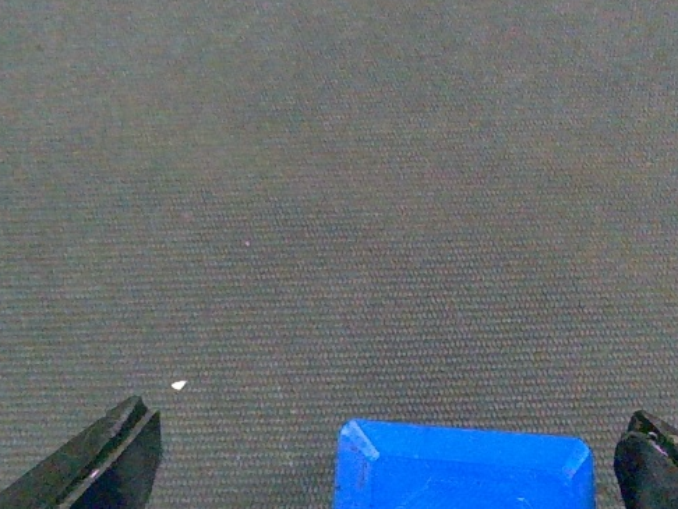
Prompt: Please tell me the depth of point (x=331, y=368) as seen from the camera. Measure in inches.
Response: 6.5

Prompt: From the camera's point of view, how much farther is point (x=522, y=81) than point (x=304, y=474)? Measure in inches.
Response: 2.4

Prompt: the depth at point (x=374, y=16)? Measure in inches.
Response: 9.1

